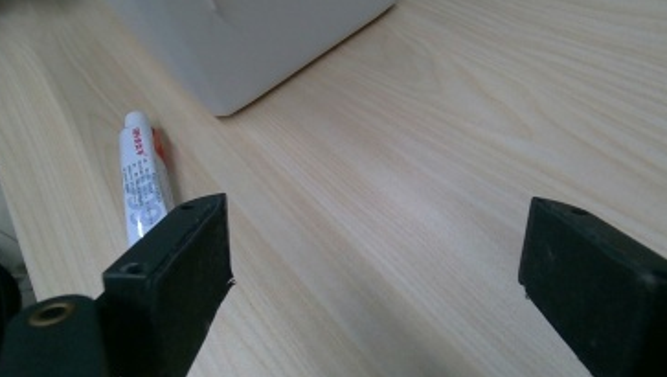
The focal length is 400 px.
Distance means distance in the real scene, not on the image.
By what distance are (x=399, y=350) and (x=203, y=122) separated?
18.1cm

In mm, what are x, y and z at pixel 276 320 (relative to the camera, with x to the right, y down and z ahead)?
(-25, 57, 173)

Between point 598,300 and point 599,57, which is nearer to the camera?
point 598,300

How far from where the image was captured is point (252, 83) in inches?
9.35

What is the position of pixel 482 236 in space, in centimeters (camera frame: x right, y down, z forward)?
(6.5, 2.1, 17.5)

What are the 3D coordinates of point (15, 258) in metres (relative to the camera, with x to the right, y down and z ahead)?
(-0.269, 0.059, 0.337)

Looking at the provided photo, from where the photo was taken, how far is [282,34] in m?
0.229

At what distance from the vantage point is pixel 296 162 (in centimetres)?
22.0

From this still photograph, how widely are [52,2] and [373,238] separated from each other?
1.423 feet

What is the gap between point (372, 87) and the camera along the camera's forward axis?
24.1cm

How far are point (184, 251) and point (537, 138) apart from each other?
0.182 meters

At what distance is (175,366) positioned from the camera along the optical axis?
0.070 metres

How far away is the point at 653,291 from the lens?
62 mm

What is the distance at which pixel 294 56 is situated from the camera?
245 mm

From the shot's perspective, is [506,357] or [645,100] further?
[645,100]

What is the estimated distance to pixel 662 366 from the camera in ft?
0.215

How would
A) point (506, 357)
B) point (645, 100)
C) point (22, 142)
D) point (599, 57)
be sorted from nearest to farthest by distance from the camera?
point (506, 357) < point (645, 100) < point (599, 57) < point (22, 142)

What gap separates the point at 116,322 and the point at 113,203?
19.1cm

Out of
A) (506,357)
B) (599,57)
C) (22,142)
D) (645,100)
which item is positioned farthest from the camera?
(22,142)

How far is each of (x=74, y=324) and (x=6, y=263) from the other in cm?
36.1

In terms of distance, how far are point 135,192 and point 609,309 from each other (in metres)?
0.206

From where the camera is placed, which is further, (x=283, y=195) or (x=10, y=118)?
(x=10, y=118)

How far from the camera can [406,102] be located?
22.8 cm
